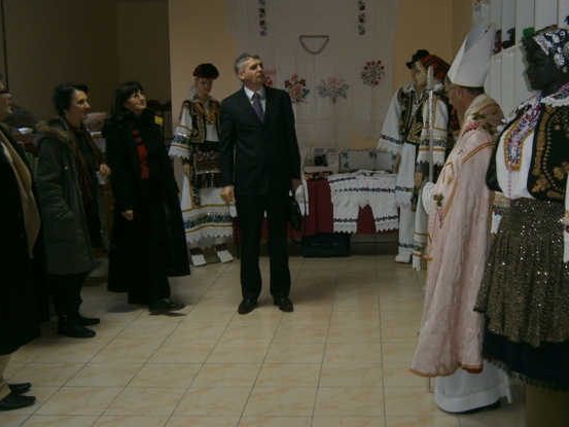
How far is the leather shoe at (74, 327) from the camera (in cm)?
440.7
